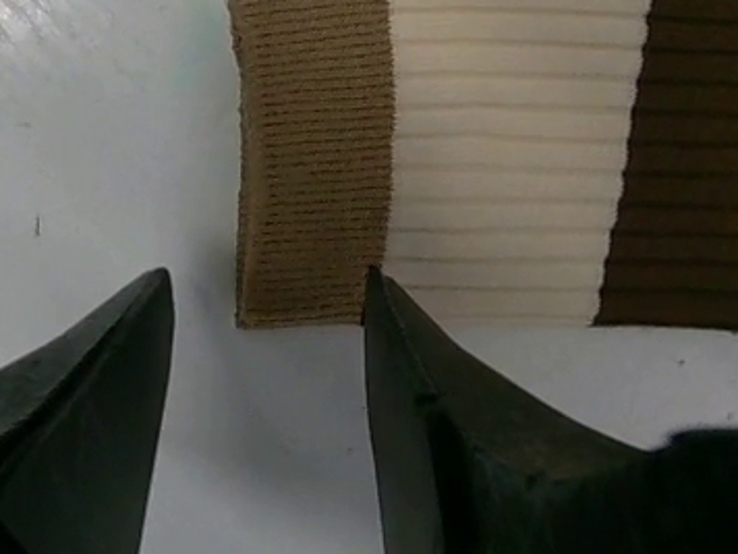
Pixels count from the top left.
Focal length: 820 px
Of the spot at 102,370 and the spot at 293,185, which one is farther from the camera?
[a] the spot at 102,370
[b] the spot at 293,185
b
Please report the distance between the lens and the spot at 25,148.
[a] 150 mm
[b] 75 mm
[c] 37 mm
a
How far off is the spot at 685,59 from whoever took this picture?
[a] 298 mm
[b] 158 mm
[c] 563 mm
b
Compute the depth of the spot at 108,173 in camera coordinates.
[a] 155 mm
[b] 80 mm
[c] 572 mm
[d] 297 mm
a
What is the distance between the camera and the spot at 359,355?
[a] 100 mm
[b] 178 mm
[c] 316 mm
b
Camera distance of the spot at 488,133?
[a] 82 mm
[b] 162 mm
b
